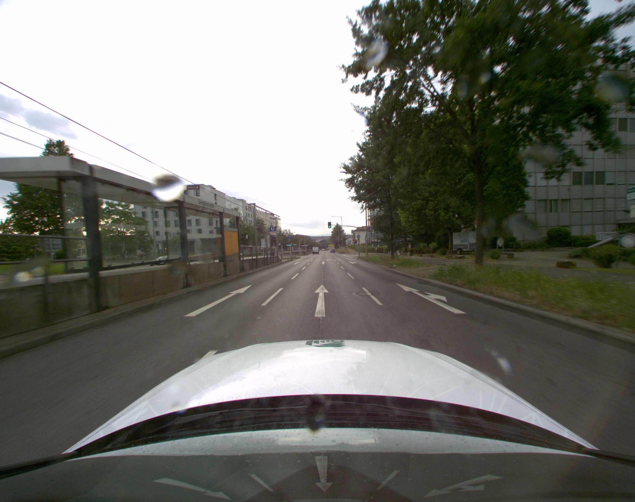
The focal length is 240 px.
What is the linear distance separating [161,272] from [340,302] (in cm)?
600

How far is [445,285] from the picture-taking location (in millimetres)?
9347

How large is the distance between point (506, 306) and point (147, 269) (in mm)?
10633

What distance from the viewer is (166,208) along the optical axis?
11.2m

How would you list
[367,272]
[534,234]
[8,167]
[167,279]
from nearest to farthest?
1. [8,167]
2. [167,279]
3. [367,272]
4. [534,234]

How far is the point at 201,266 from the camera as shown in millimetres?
10441

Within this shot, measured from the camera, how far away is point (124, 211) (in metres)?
56.5

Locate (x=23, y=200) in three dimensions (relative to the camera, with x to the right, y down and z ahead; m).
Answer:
(-27.72, -4.53, 22.08)

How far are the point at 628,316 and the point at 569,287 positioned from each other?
8.08ft

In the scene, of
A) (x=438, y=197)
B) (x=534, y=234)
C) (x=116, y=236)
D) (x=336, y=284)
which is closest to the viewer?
(x=336, y=284)

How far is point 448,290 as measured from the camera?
27.0 ft

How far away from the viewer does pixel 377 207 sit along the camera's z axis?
871 inches

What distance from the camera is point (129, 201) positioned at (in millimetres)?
8983

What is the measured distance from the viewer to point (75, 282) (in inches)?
200

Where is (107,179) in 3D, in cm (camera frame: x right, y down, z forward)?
(-535, -172, 593)

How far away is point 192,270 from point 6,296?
221 inches

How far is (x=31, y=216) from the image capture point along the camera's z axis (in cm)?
2279

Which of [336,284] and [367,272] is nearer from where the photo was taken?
[336,284]

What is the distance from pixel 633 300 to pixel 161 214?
3308 inches

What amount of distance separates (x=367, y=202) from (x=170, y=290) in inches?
728

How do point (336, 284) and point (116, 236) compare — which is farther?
point (116, 236)

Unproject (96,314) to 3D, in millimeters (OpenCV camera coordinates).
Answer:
(-5083, 1446, 5357)

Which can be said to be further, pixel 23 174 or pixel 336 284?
pixel 336 284
